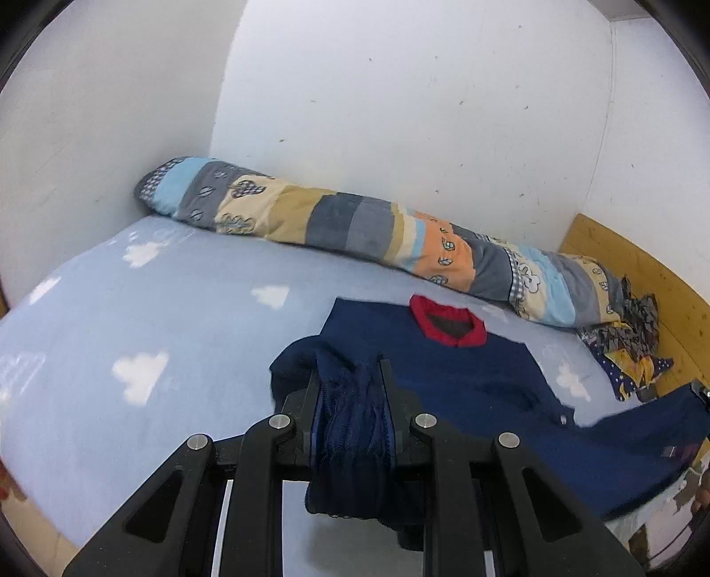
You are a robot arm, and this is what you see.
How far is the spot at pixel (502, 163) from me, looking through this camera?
~104.5 cm
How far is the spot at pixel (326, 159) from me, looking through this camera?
~109.9 cm
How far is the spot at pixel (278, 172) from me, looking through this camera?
~113.4 cm
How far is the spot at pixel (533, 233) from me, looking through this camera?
~121.4 cm
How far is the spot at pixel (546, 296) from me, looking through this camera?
~71.3 cm
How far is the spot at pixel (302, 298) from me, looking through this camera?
~54.6 cm
